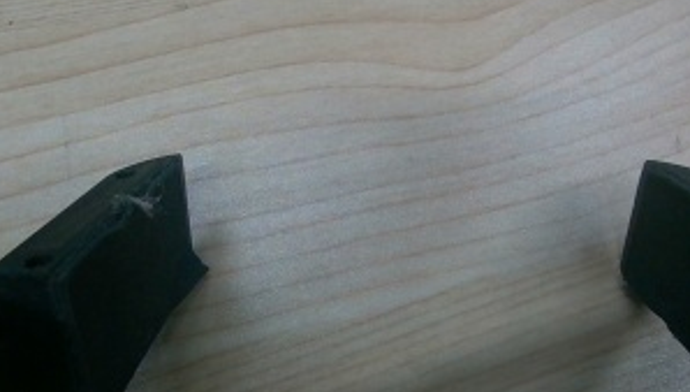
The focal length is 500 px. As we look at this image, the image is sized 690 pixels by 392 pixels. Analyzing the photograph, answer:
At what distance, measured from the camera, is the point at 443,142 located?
0.362 ft

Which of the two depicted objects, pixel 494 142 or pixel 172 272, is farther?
pixel 494 142

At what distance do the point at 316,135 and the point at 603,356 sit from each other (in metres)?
0.072

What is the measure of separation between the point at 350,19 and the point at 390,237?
5.8cm

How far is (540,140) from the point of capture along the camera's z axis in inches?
4.33

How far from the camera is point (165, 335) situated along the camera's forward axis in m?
0.096

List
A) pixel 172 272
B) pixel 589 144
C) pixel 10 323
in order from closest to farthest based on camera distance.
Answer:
pixel 10 323 → pixel 172 272 → pixel 589 144

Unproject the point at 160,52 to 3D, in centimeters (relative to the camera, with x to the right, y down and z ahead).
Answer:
(-4.5, -3.5, 12.2)

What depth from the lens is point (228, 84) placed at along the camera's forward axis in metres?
0.117

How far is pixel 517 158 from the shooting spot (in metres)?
0.108

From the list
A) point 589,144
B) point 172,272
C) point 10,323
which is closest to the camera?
point 10,323

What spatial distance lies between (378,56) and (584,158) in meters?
0.053

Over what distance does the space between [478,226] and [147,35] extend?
9.1 cm

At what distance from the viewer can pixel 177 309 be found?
0.098 meters

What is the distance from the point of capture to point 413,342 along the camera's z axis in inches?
3.72

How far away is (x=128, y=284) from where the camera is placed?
73 millimetres

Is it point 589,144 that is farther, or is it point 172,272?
point 589,144

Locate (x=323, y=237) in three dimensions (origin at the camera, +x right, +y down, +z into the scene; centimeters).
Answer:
(-0.4, 0.8, 10.3)

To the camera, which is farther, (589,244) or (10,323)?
(589,244)

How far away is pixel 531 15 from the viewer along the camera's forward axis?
124mm

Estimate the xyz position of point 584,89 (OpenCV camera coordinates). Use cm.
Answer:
(5.6, -2.5, 11.5)

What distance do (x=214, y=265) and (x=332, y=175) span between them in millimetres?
30

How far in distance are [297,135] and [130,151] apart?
0.037 m
